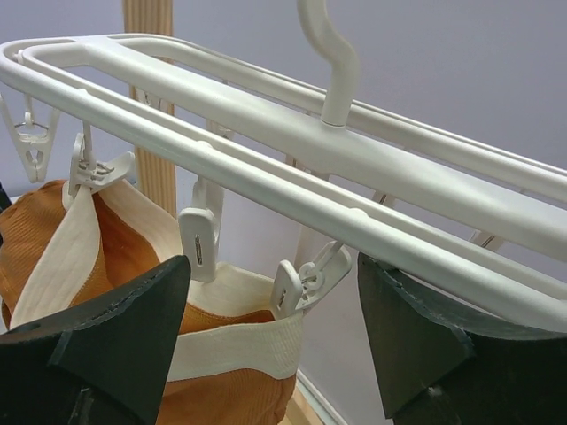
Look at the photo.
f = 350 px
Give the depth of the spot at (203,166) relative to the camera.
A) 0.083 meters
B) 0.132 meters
B
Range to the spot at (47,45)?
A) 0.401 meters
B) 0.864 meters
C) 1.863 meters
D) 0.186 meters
D
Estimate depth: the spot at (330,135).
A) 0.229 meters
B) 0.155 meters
B
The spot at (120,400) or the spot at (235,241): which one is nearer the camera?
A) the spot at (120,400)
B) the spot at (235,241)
A
